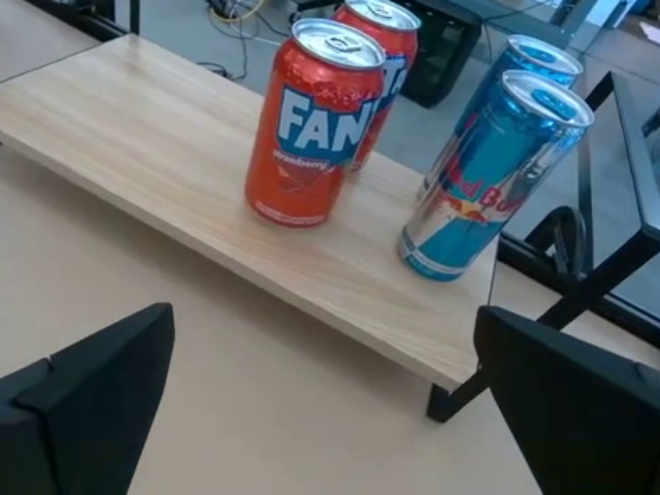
Operator: If a card slides sideways across the lens and the orange-red Fanta strawberry can at <325, 84> is still visible after the blue-and-silver Red Bull can at <532, 120> is hidden, which side did the card come from, right or left?
Robot: right
Operator: A robot computes the horizontal offset from the blue-and-silver Red Bull can at <532, 120> to the orange-red Fanta strawberry can at <325, 84> in image pixels, with x increasing rightward. Is that offset positive or negative?
Robot: negative
